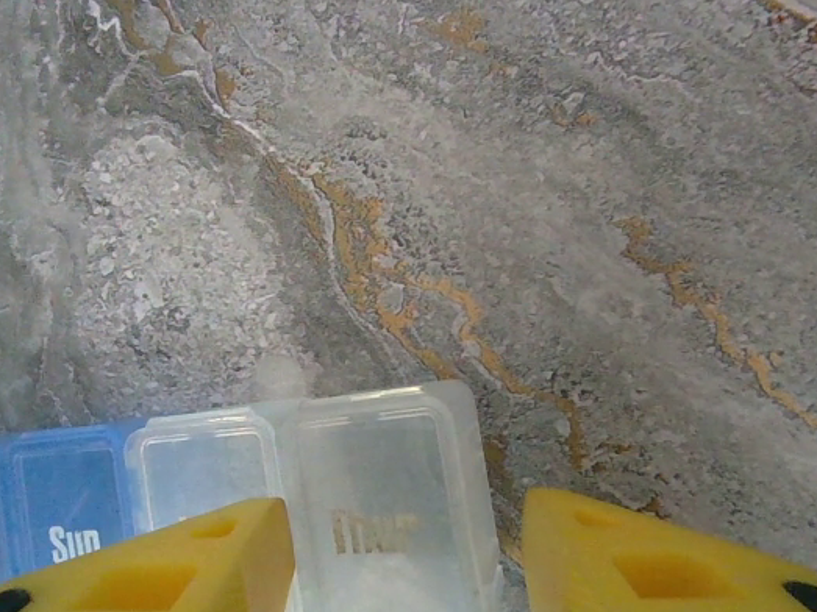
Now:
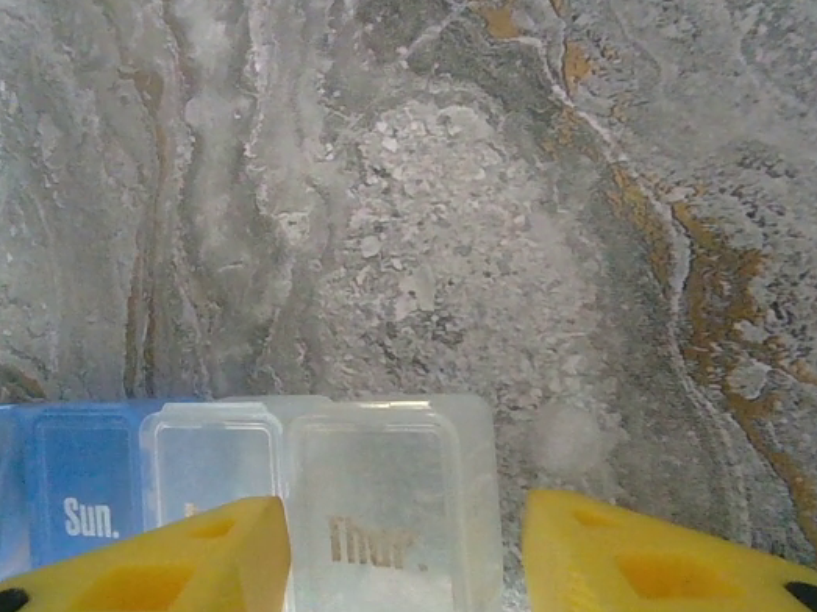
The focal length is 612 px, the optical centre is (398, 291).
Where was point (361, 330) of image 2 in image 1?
[113, 337]
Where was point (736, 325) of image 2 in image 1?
[374, 258]
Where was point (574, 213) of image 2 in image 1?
[247, 200]
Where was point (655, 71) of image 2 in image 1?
[279, 78]
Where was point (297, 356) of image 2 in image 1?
[68, 374]
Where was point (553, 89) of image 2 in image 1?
[214, 107]
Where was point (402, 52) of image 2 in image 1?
[100, 101]
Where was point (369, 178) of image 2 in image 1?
[95, 209]
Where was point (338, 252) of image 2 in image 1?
[82, 276]
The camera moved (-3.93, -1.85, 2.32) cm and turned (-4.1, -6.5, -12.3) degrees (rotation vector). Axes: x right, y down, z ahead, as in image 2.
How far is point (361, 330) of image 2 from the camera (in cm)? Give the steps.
Same point in image 1: (113, 337)
Lens distortion: small
Corrected for the turn = (113, 337) rotated by (4.1, 6.5, 12.3) degrees = (194, 241)
Shift in x = 194 - 361 = -167 px
Pixels from centre = 194 - 398 = -204 px
Depth = (focal length × move right - pixels from centre × move ahead) / shift = (612 × (-3.93) - (-204) × 2.32) / (-167) = (-2405.16 - (-473.28)) / (-167) = -1931.88 / (-167) = 11.6 cm
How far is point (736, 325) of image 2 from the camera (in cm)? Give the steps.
Same point in image 1: (374, 258)
Lens distortion: small
Corrected for the turn = (374, 258) rotated by (4.1, 6.5, 12.3) degrees = (455, 217)
Shift in x = 455 - 736 = -281 px
Pixels from centre = 455 - 398 = 57 px
Depth = (focal length × move right - pixels from centre × move ahead) / shift = (612 × (-3.93) - 57 × 2.32) / (-281) = (-2405.16 - 132.24) / (-281) = -2537.4 / (-281) = 9.0 cm
